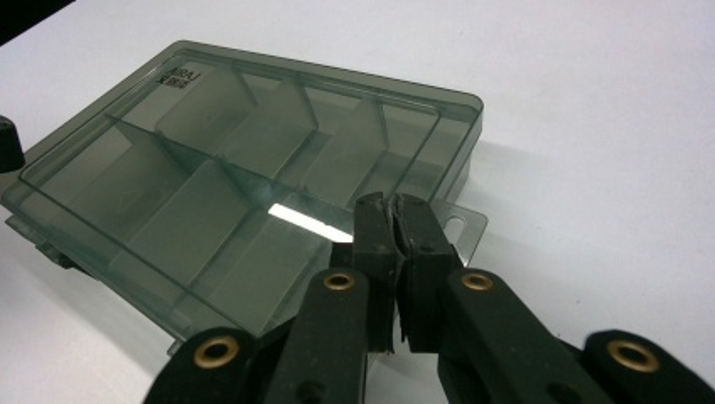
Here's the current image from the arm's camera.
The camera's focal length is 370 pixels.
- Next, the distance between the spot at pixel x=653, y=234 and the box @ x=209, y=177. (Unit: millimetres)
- Approximately 188 millimetres.
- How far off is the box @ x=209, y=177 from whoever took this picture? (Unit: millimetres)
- Approximately 163 millimetres.
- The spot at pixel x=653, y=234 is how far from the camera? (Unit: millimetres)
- Approximately 147 millimetres.
